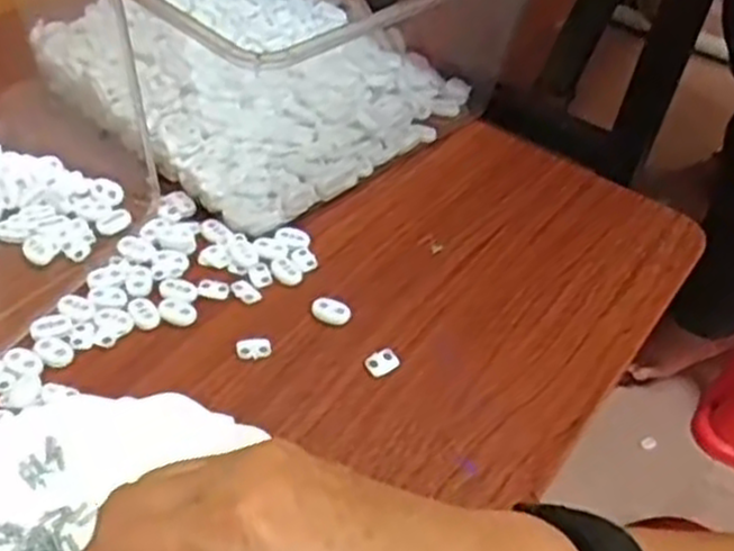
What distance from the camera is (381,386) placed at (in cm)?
46.7

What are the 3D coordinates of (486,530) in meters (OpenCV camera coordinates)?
(0.037, 0.079, 0.270)

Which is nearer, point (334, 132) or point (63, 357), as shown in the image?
point (63, 357)

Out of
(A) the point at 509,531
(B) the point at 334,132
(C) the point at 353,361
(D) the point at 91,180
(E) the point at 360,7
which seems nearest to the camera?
(A) the point at 509,531

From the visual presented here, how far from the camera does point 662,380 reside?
122.4 centimetres

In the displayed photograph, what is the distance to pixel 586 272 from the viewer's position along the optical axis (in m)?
0.546

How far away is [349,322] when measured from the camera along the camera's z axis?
0.495 meters

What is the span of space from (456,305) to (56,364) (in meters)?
0.230

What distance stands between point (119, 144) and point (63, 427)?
0.798 feet

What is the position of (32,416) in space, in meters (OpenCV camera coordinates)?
(-0.161, 0.068, 0.407)

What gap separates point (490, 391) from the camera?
477 mm

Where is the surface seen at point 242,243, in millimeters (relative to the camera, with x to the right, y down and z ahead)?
(-77, -20, 526)

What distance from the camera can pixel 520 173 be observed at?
0.609 metres

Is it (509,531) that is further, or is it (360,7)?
(360,7)

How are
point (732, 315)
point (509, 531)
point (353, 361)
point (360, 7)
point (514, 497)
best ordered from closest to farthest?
point (509, 531), point (514, 497), point (353, 361), point (360, 7), point (732, 315)

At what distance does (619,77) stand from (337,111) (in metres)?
0.243

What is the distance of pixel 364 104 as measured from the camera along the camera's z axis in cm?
61.8

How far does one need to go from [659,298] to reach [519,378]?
12.2 cm

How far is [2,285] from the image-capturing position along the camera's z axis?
478 mm

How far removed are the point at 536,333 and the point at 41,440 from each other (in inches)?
11.03

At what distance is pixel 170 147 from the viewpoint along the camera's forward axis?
0.545m

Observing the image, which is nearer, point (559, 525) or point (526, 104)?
point (559, 525)

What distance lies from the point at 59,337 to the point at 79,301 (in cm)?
2.7
